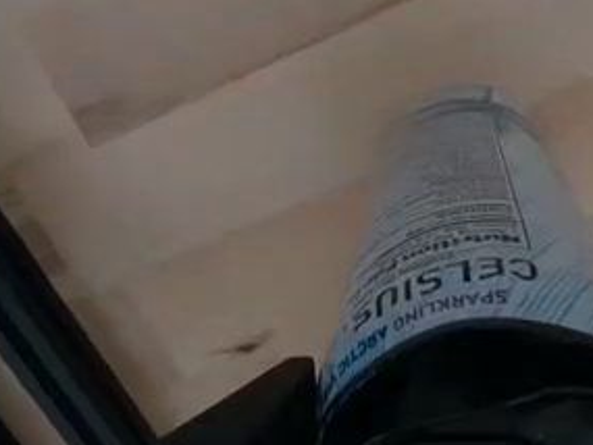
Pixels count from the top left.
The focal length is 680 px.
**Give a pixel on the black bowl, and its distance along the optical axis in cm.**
no black bowl visible

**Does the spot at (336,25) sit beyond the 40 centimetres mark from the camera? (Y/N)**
N

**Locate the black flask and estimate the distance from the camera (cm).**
no black flask in view

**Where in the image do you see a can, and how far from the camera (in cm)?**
(481,354), 9.3 centimetres

